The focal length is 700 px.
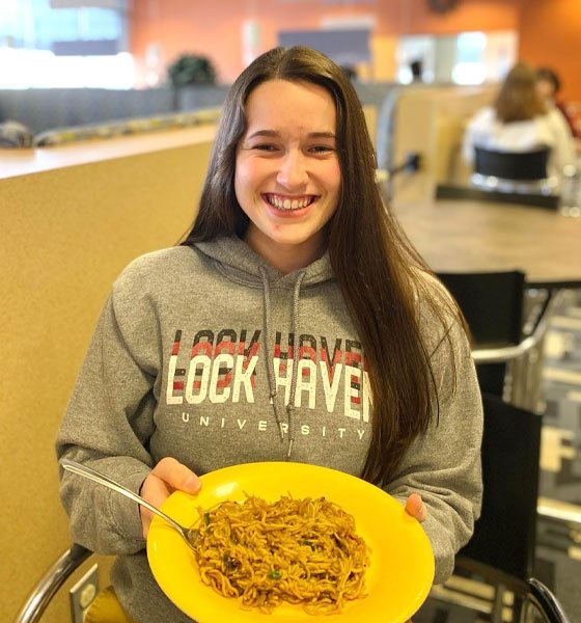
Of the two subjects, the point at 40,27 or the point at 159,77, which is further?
the point at 159,77

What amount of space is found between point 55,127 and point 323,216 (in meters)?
5.45

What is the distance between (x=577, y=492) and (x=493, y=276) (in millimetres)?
1142

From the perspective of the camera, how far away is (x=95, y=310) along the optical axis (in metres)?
1.56

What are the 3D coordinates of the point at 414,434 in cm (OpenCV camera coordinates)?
(19, 19, 107)

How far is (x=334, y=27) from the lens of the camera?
34.0 feet

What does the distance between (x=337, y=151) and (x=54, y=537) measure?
40.8 inches

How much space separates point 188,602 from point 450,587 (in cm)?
145

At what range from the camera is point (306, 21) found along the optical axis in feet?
34.5

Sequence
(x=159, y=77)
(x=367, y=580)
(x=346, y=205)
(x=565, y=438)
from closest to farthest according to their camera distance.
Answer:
1. (x=367, y=580)
2. (x=346, y=205)
3. (x=565, y=438)
4. (x=159, y=77)

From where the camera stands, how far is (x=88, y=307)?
5.00ft

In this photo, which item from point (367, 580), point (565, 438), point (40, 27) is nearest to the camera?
point (367, 580)

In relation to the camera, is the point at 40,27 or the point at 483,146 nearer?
the point at 483,146

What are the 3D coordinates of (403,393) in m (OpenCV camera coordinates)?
(0.17, 0.12, 1.05)

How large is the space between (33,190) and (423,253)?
3.84ft

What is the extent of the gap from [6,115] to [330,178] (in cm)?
555

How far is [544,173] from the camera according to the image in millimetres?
4434

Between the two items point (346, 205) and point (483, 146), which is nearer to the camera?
point (346, 205)

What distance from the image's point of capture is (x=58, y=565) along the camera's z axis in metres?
1.02

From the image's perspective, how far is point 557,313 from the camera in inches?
166

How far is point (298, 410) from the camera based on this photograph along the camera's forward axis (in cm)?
105

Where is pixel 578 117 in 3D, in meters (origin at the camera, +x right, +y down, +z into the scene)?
(3.29, -2.21, 7.95)

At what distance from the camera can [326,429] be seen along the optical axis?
3.42ft
